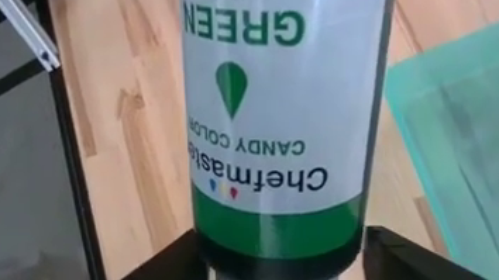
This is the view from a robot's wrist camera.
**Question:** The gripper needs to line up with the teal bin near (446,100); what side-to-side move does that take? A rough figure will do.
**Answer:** 15 centimetres to the right

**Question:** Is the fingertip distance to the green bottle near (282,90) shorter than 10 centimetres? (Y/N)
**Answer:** Y

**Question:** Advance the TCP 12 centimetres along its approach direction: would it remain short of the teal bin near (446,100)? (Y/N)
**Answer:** Y

